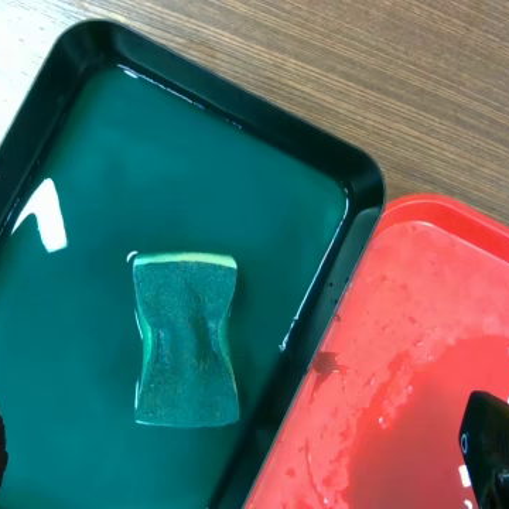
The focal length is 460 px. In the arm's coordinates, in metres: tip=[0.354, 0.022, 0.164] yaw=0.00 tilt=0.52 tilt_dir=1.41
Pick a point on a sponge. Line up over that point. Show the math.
Sponge: pixel (187, 340)
Where the gripper would land: (207, 336)
Gap right in the image ~ -0.011 m
Gap up in the image ~ -0.001 m
Image right, in the arm's axes = (cos(yaw), sin(yaw)) = (cos(0.00), sin(0.00)) = (1.000, 0.000)
Image up, in the arm's axes = (-sin(yaw), cos(yaw)) = (0.000, 1.000)
Move = gap right * image right + gap up * image up = -0.011 * (1.000, 0.000) + (-0.001) * (0.000, 1.000) = (-0.011, -0.001) m
New position = tip + move = (0.354, 0.022) + (-0.011, -0.001) = (0.343, 0.021) m
Length of the move = sqrt((-0.011)**2 + (-0.001)**2) = 0.011 m
Lined up before the move (within 0.02 m)? 0.011 < 0.02, so yes
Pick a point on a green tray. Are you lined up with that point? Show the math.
Green tray: pixel (108, 157)
Where the gripper would land: (207, 336)
Gap right in the image ~ -0.057 m
Gap up in the image ~ 0.100 m
Image right, in the arm's axes = (cos(yaw), sin(yaw)) = (cos(0.00), sin(0.00)) = (1.000, 0.000)
Image up, in the arm's axes = (-sin(yaw), cos(yaw)) = (0.000, 1.000)
Move = gap right * image right + gap up * image up = -0.057 * (1.000, 0.000) + 0.100 * (0.000, 1.000) = (-0.057, 0.100) m
New position = tip + move = (0.354, 0.022) + (-0.057, 0.100) = (0.297, 0.122) m
Length of the move = sqrt((-0.057)**2 + 0.100**2) = 0.115 m
Lined up (within 0.02 m)? 0.115 >= 0.02, so no
